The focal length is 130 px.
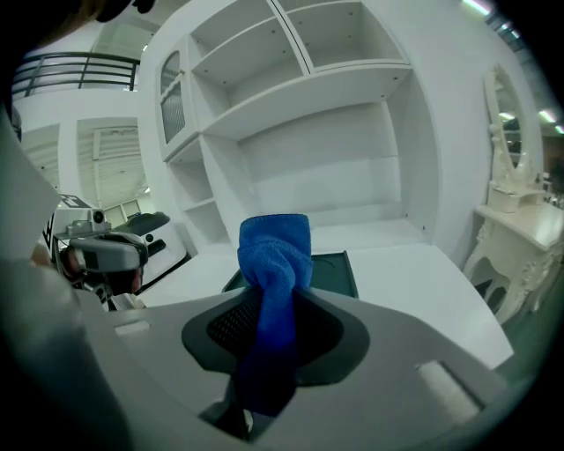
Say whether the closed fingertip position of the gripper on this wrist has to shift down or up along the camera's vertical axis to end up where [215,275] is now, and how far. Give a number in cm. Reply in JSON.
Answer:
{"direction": "down", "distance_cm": 14.2}

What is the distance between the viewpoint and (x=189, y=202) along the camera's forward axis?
61.6cm

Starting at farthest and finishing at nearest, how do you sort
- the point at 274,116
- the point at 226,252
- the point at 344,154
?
the point at 226,252 > the point at 344,154 > the point at 274,116

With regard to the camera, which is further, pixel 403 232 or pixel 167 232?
pixel 167 232

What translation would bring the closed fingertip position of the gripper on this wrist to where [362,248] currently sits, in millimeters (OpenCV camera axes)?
(268, 33, 271)

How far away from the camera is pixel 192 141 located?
41.5 cm

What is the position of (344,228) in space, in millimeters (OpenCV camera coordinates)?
(267, 29, 523)

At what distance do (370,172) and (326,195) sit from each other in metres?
0.22

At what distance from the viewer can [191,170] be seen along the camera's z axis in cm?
62.7

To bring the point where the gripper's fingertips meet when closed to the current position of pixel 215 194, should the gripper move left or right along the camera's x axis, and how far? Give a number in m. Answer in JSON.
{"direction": "left", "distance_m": 0.235}

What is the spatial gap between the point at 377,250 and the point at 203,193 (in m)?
0.86

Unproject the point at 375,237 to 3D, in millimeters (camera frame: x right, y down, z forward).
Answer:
(331, 55, 401)

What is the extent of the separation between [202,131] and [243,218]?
1.295 ft

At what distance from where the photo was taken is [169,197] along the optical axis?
1.04m

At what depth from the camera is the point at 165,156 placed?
469 mm

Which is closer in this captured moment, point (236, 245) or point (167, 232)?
point (236, 245)

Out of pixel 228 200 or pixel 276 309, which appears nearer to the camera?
pixel 276 309

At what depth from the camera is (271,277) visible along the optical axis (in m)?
0.10

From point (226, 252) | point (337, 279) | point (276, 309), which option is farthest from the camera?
point (226, 252)

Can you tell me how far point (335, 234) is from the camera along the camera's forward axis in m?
0.50

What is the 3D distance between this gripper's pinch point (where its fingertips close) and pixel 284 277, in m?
0.01

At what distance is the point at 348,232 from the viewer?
0.49 metres

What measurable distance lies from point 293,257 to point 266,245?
0.086ft

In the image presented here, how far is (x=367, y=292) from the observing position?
238 millimetres

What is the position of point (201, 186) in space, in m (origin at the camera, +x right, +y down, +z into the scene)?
(-0.452, -0.203, 0.689)

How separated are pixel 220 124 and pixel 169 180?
38.8 centimetres

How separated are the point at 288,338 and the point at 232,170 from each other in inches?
23.79
